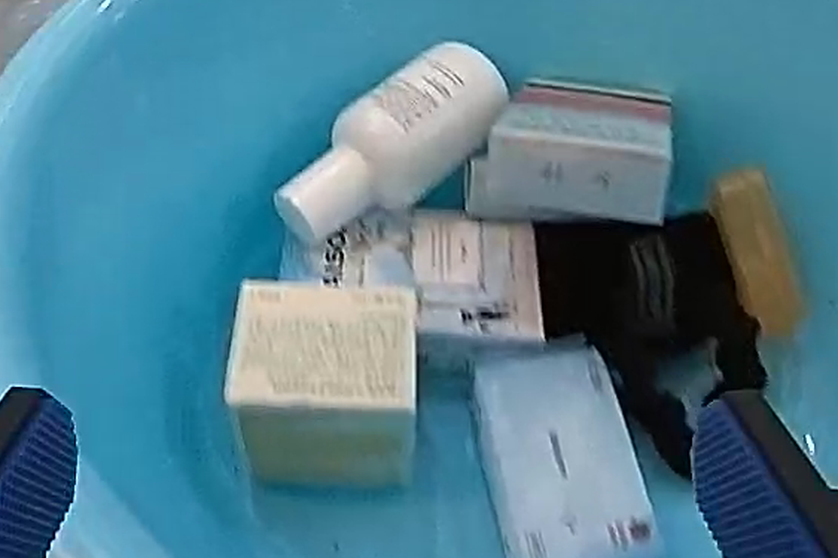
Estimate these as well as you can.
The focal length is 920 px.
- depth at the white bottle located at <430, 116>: 303 millimetres
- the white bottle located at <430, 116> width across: 39 millimetres
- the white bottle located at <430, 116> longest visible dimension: 91 millimetres
